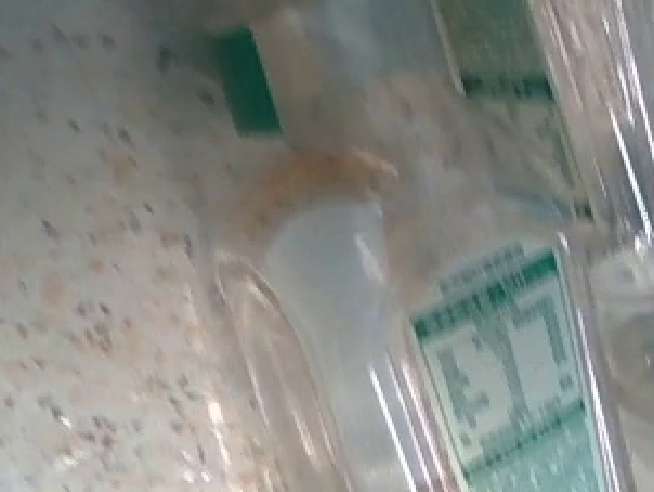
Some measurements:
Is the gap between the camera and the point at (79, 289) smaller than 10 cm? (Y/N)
N
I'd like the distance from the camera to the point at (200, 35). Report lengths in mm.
171
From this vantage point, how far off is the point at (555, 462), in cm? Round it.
15
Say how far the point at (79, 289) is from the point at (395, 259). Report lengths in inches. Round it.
3
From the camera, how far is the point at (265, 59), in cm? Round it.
14
